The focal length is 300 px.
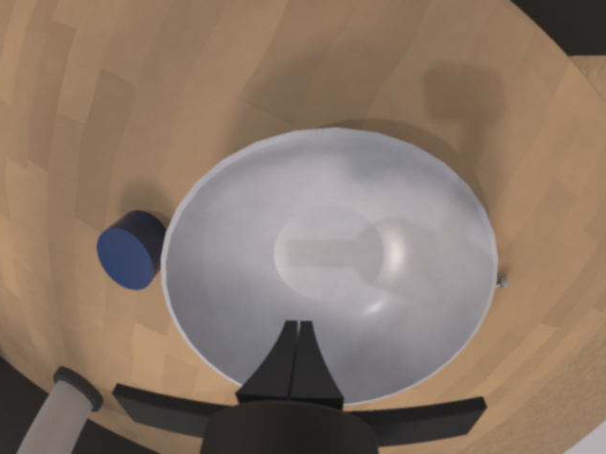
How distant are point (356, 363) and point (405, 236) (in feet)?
0.339

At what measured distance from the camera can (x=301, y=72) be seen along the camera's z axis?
162mm

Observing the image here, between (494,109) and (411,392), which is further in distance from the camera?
(411,392)

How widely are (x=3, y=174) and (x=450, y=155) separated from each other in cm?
40.6

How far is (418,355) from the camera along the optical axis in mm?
190

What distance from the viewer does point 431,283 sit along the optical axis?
191 millimetres

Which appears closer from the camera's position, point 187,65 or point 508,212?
point 187,65

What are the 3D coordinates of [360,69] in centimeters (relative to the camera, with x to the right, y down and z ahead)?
(3.2, -9.3, 15.9)

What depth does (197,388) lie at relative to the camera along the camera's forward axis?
0.969ft

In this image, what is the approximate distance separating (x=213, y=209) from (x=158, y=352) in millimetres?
206

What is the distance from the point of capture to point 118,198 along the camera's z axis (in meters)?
0.203

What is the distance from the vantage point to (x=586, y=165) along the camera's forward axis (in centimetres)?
16.6

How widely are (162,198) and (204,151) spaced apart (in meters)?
0.049

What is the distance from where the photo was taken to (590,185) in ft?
0.565

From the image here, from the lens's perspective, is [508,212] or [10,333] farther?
[10,333]

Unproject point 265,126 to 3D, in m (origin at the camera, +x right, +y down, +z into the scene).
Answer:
(-0.023, -0.061, 0.177)

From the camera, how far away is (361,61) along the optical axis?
0.157 meters
